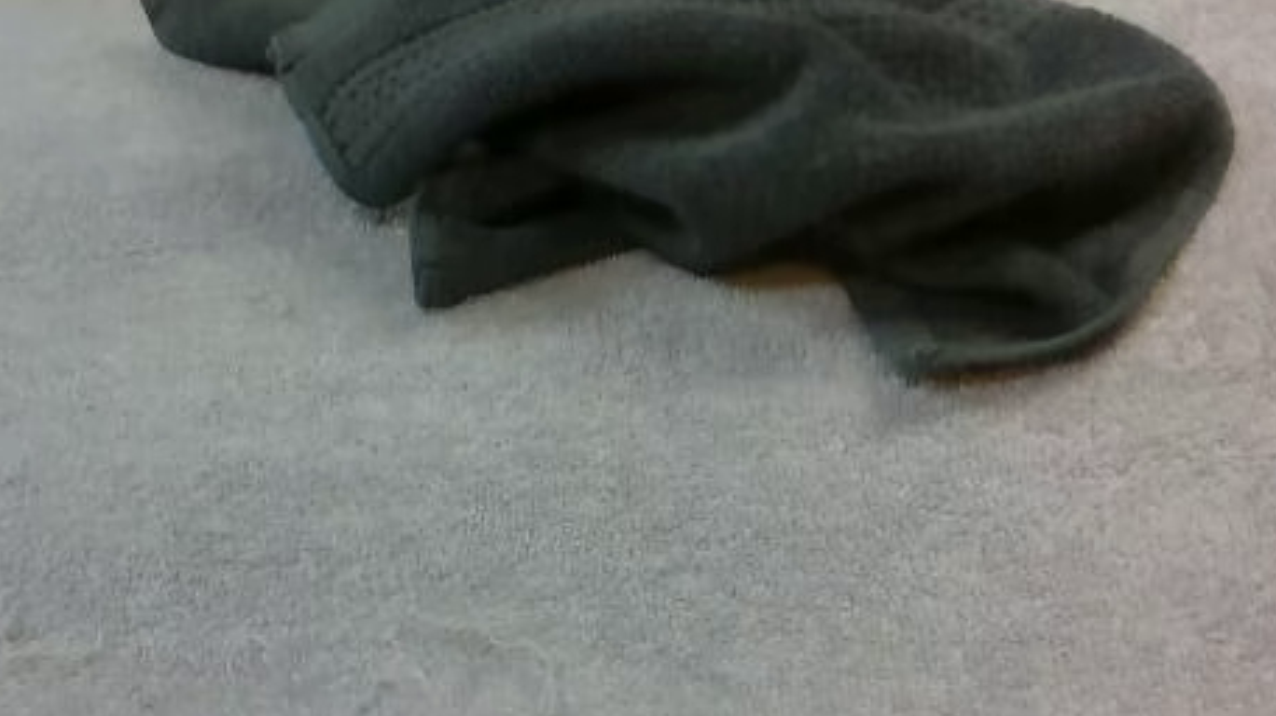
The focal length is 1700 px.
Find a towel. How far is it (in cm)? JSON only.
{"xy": [597, 74], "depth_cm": 48.9}
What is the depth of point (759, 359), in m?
0.481
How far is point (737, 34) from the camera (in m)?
0.483
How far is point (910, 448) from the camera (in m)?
0.449
